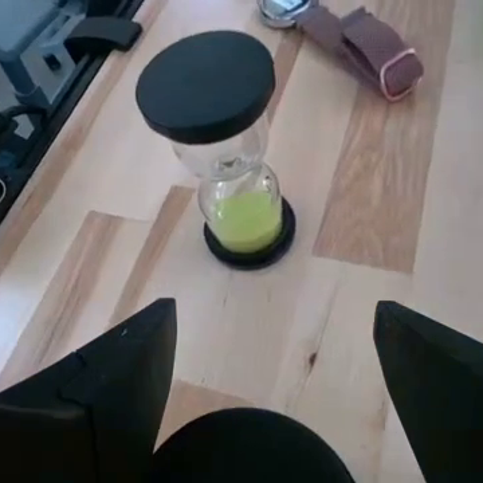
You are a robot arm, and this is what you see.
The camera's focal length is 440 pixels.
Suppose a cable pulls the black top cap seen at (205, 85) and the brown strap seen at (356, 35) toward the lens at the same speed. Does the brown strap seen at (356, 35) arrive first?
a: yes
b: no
b
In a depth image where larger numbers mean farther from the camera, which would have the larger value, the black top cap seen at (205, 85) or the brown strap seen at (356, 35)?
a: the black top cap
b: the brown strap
b
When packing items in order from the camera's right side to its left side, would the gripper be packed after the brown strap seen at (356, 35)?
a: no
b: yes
b
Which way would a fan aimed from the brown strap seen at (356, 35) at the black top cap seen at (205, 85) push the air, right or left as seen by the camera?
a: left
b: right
a
